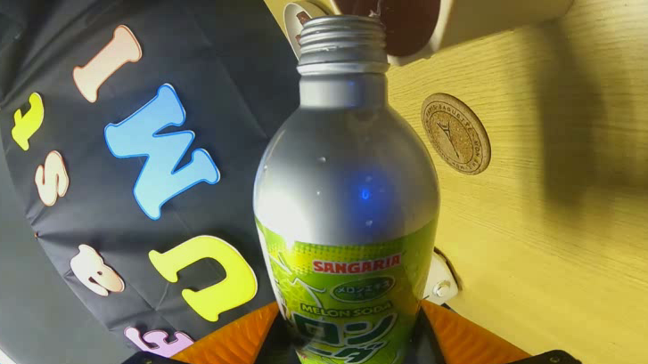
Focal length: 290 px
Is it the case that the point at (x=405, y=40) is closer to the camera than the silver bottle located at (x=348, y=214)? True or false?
false
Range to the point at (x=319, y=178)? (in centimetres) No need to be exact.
8
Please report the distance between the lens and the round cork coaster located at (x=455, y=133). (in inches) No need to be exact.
11
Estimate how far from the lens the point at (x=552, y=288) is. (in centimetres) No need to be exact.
25
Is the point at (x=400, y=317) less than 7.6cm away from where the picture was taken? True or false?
false
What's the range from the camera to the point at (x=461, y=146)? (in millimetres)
294
